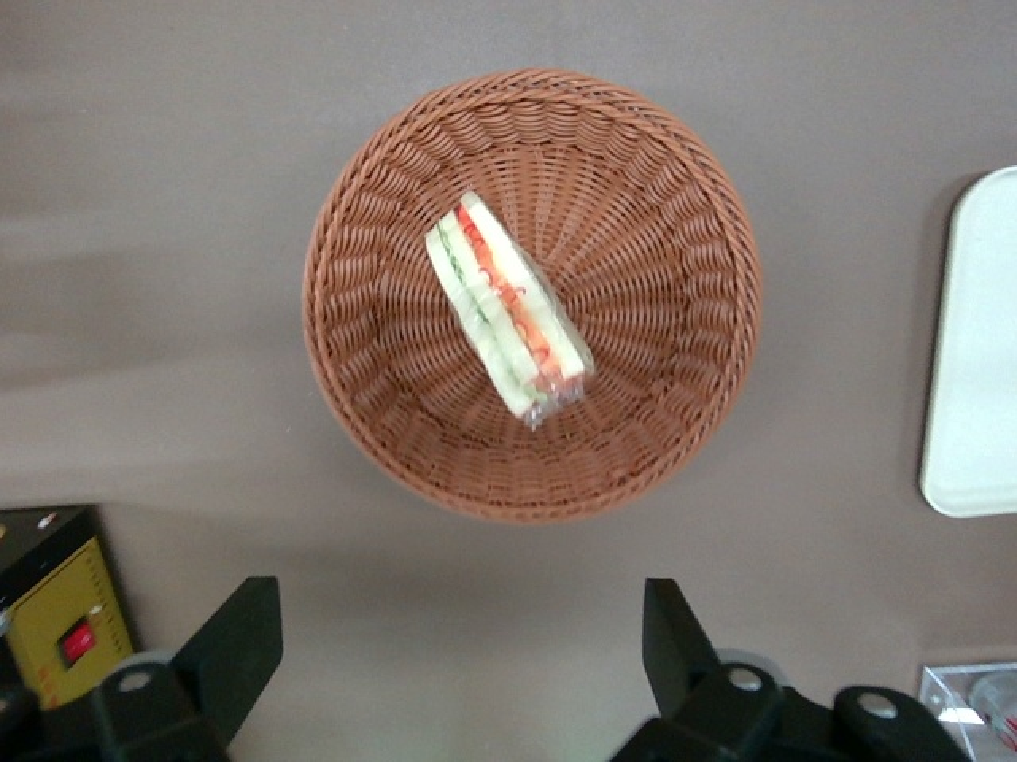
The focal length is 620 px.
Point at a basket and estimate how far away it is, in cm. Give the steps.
Position in the image: (668, 223)
Edges: (419, 493), (645, 99)
Apparent size = √((645 − 419)² + (493 − 99)²) = 454 px
True size ≈ 28.9 cm
Depth = focal length × true size / apparent size = 620 × 28.9 / 454 = 39.5 cm
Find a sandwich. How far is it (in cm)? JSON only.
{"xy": [509, 310], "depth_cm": 34.8}
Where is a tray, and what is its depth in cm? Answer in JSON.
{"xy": [973, 351], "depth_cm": 45.6}
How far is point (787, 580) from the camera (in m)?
0.52
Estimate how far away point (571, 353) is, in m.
0.33
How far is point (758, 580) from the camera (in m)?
0.52
